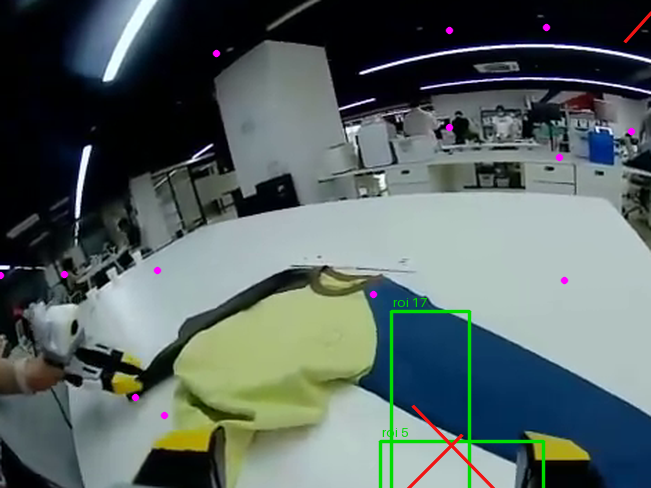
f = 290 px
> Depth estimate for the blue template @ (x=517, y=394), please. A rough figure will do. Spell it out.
Eighteen centimetres.
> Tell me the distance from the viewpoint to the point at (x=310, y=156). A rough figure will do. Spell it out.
Three hundred centimetres.
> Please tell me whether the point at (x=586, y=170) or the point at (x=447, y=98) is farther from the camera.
The point at (x=447, y=98).
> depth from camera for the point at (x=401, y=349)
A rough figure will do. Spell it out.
Twenty-eight centimetres.
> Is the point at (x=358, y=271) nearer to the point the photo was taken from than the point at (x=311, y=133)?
Yep.
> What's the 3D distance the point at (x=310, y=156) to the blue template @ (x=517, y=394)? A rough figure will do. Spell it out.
Three hundred three centimetres.
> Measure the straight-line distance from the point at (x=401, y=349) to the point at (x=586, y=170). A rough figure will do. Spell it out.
Two hundred ten centimetres.
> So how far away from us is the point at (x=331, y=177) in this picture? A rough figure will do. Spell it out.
Two hundred seventy-one centimetres.
